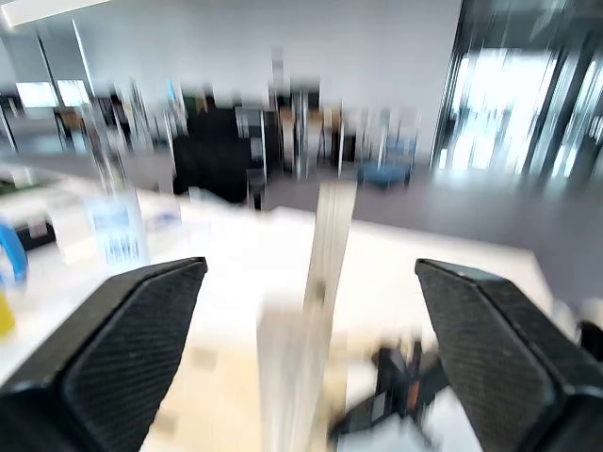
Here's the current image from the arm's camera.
- How far into the scene is point x=336, y=420, counting from the camera?
- approximately 29.3 centimeters
- Of point x=175, y=341 and point x=193, y=213, which lies nearer to the camera?
- point x=175, y=341
- How much is the distance from point x=480, y=386 to point x=175, y=341?
- approximately 7.4 centimeters
- Tell me the distance between the camera and point x=157, y=349.
- approximately 6.7 centimeters
- Which has the lower depth value, point x=480, y=386 or point x=19, y=425?
- point x=19, y=425
- In the actual world, point x=485, y=334 is how far from point x=19, y=425?
- approximately 8.3 centimeters
- distance camera point x=485, y=334
- approximately 6.1 centimeters
- Can you measure point x=157, y=349 to point x=336, y=420?
- approximately 28.2 centimeters
